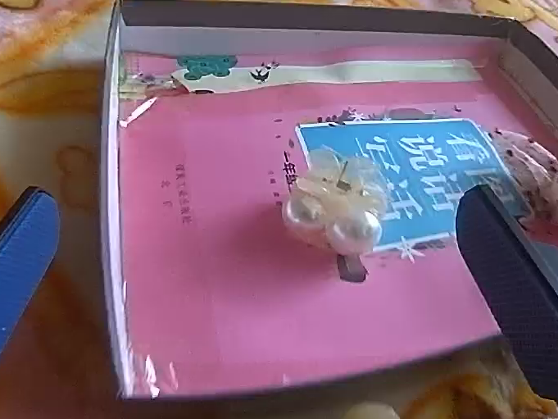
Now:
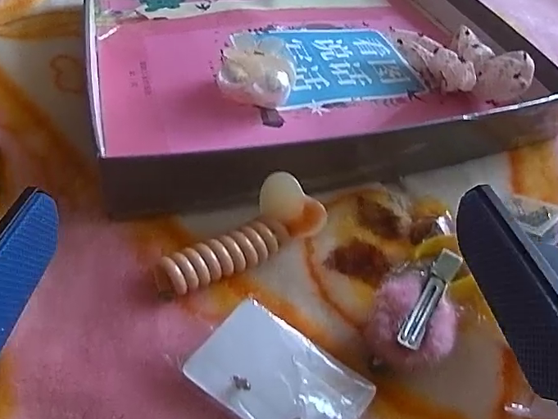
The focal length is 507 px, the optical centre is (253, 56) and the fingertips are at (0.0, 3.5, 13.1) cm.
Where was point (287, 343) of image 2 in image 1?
out of view
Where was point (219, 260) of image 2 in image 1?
out of view
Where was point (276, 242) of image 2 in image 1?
out of view
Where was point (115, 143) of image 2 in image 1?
[139, 311]
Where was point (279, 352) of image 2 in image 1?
out of view
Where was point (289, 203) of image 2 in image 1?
out of view
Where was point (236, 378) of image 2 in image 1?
out of view
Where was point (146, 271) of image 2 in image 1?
out of view
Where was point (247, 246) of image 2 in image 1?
out of view
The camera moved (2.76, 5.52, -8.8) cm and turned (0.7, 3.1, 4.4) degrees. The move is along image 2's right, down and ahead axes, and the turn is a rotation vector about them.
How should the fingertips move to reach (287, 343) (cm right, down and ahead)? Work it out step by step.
Match in image 1: out of view, so can't triangulate
Depth: about 16.7 cm
Right of the camera: about 1.3 cm
Down from the camera: about 10.7 cm
From the fingertips = (right, down, depth) - fingertips = (1.3, 10.7, 16.7) - (0.0, 3.5, 13.1) = (1.3, 7.2, 3.6) cm
If I closed now, would that point be between the fingertips? no
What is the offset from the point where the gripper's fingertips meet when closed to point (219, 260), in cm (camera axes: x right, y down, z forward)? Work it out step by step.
Match in image 1: out of view, so can't triangulate
Depth: about 19.3 cm
Right of the camera: about -1.4 cm
Down from the camera: about 8.3 cm
From the fingertips = (right, down, depth) - fingertips = (-1.4, 8.3, 19.3) - (0.0, 3.5, 13.1) = (-1.4, 4.8, 6.2) cm
If I closed now, would that point be between the fingertips? no
